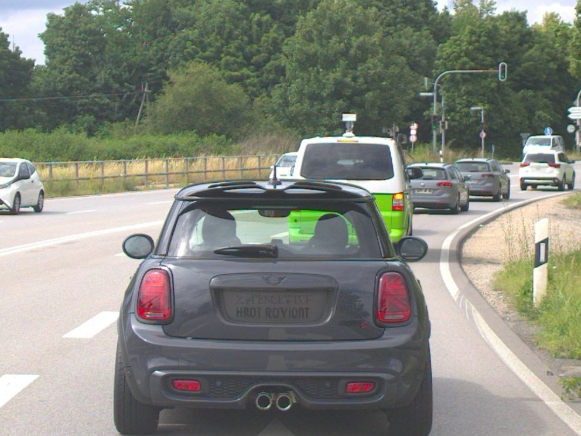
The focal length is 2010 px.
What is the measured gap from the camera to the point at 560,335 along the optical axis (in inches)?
705

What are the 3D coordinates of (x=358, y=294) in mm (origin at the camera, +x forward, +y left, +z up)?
(10166, -345, -383)

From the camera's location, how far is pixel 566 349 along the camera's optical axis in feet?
54.7

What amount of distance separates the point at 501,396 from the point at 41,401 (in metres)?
3.07

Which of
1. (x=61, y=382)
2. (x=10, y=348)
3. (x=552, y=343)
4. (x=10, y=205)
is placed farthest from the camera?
(x=10, y=205)

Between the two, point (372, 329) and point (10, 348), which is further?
point (10, 348)

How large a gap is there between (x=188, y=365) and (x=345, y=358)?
0.79 metres

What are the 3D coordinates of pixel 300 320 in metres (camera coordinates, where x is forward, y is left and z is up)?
(10.28, -0.05, -0.52)

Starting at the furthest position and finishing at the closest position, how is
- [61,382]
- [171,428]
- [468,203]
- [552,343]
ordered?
[468,203], [552,343], [61,382], [171,428]

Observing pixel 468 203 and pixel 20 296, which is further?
pixel 468 203

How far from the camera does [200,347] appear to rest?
1019cm

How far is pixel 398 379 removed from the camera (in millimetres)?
10168

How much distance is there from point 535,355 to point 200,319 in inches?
261

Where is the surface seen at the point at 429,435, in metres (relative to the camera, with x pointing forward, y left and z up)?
(10.36, -0.71, -1.11)

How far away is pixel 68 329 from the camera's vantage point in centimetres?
1823

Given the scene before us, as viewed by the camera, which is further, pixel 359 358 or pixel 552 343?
pixel 552 343

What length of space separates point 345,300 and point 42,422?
250 centimetres

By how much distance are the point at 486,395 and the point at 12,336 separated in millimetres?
5450

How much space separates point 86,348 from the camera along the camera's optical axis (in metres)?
16.2

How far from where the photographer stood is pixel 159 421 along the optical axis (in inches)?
403

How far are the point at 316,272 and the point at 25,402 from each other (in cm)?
318

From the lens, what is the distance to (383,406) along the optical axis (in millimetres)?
10018

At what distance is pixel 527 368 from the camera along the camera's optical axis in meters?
15.3
